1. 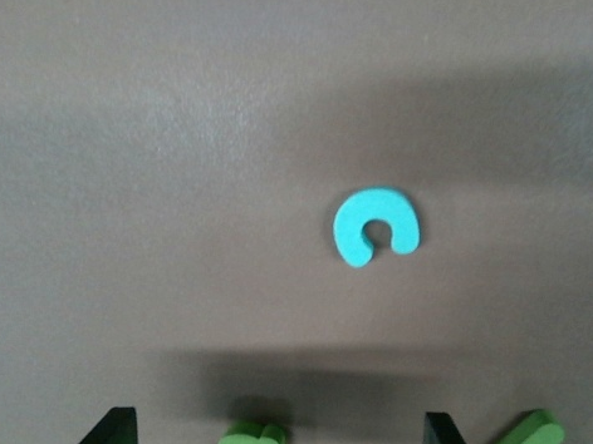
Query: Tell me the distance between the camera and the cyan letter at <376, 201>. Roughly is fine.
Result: Roughly 14 cm.
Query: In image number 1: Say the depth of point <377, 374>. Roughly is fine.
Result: 16 cm.
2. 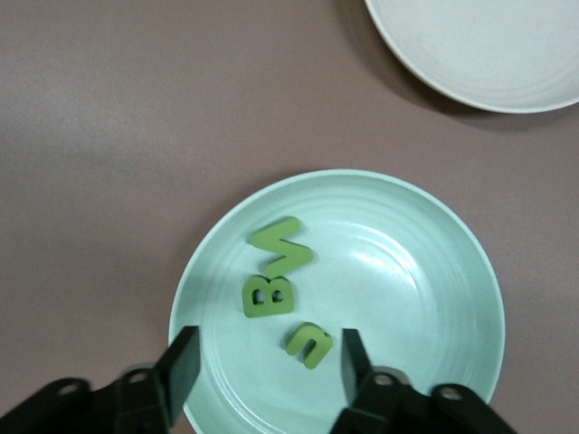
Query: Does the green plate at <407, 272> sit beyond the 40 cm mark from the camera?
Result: no
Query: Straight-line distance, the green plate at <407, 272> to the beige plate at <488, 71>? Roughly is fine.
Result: 14 cm or so.
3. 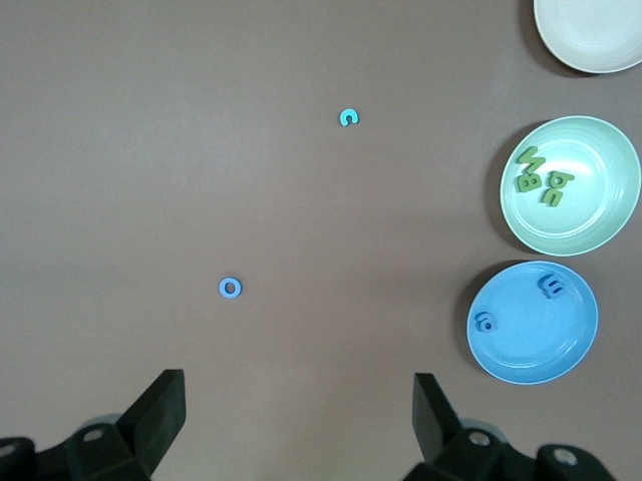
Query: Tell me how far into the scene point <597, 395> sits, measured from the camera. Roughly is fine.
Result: I'd estimate 63 cm.
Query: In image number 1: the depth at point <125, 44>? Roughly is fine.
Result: Maybe 15 cm.
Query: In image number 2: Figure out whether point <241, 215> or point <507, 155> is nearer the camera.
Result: That would be point <241, 215>.
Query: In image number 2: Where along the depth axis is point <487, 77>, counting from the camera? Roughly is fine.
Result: 22 cm, roughly.
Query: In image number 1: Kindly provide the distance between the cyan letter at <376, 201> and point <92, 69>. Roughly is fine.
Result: They're about 10 cm apart.
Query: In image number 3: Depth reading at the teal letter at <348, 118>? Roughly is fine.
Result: I'd say 56 cm.
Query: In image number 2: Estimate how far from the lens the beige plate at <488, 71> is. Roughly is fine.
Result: Roughly 23 cm from the viewpoint.
